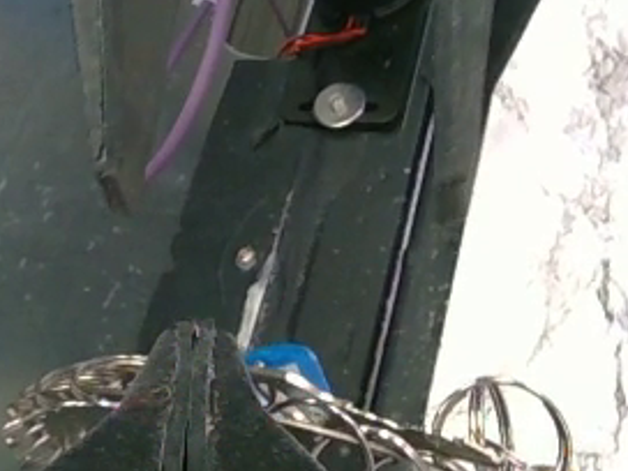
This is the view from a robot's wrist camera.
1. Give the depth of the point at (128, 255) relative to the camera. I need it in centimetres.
50.0 cm
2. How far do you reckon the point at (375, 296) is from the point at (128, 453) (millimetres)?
357 mm
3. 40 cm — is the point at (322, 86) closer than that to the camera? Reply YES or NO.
NO
